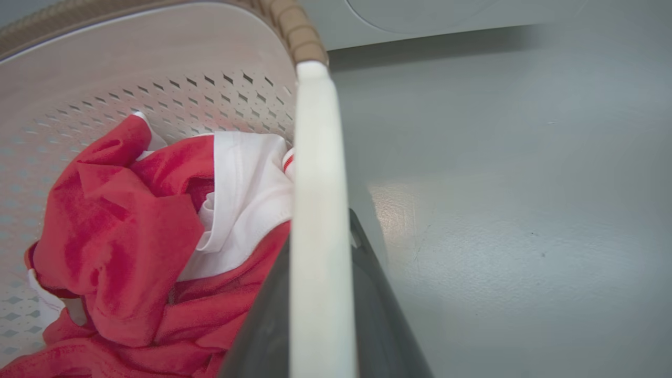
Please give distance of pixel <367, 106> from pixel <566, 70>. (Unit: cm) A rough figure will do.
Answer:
around 15 centimeters
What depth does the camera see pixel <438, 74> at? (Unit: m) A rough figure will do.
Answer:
around 0.21 meters
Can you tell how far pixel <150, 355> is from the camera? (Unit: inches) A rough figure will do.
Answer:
around 5 inches
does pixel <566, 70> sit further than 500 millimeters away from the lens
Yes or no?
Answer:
no
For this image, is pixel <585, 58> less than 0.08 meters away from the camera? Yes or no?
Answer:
no
